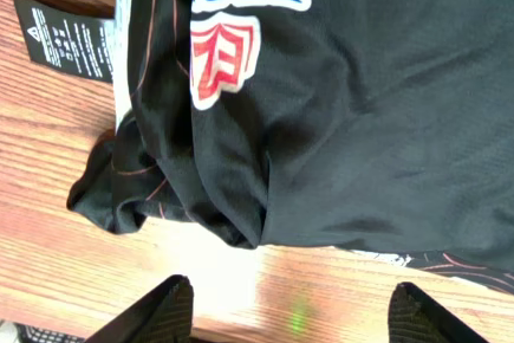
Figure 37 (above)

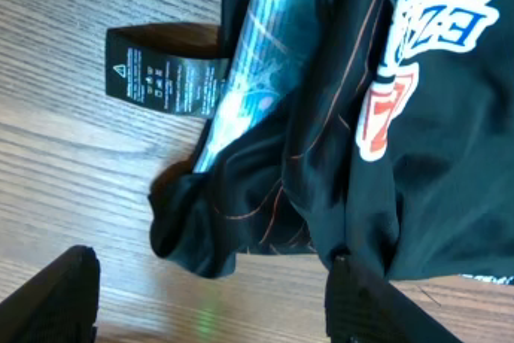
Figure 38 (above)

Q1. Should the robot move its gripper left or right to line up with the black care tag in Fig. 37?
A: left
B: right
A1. A: left

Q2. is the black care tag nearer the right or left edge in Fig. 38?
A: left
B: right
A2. A: left

